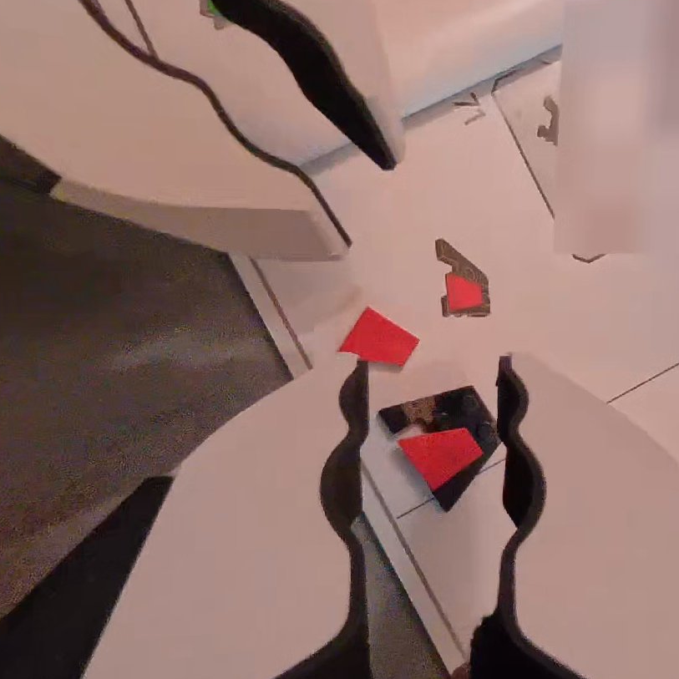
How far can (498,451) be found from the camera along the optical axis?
0.561ft

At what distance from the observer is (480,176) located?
0.182 m

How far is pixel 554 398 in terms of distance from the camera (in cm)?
10.5

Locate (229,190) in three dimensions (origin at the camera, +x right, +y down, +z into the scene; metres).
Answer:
(-0.017, -0.024, 0.118)

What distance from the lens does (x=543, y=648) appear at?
6.5 centimetres

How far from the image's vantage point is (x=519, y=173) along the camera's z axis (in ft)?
0.595

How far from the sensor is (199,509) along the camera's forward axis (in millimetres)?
90

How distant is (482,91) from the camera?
18.6cm

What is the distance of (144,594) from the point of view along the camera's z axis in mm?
78

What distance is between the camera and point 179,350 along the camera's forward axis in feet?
0.595
